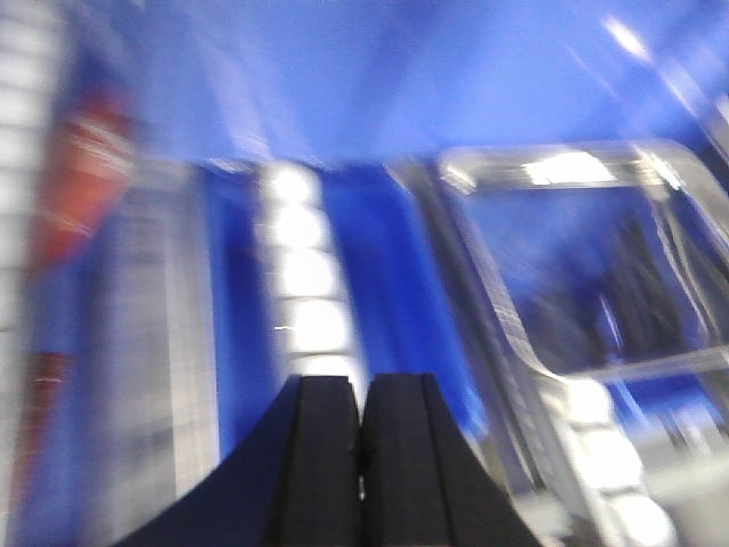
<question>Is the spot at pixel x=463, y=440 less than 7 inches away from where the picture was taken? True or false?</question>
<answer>True.</answer>
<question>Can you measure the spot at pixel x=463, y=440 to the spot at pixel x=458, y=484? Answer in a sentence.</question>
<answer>The spot at pixel x=458, y=484 lies at a distance from the spot at pixel x=463, y=440 of about 0.5 inches.</answer>
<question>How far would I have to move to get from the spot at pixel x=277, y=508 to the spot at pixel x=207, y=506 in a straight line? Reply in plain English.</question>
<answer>Straight-line distance, the spot at pixel x=277, y=508 to the spot at pixel x=207, y=506: 0.4 inches.</answer>
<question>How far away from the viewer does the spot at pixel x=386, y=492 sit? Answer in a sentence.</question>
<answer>The spot at pixel x=386, y=492 lies at roughly 3.2 inches from the camera.</answer>
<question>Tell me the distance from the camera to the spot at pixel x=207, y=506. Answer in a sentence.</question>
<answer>The depth at the spot at pixel x=207, y=506 is 2.9 inches.</answer>
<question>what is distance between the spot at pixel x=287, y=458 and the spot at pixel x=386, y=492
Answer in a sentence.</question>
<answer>The segment joining the spot at pixel x=287, y=458 and the spot at pixel x=386, y=492 has a length of 0.6 inches.</answer>
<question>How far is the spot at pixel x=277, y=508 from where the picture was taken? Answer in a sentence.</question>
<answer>The camera is separated from the spot at pixel x=277, y=508 by 3.0 inches.</answer>
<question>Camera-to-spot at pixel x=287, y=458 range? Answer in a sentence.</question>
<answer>The depth at the spot at pixel x=287, y=458 is 3.4 inches.</answer>
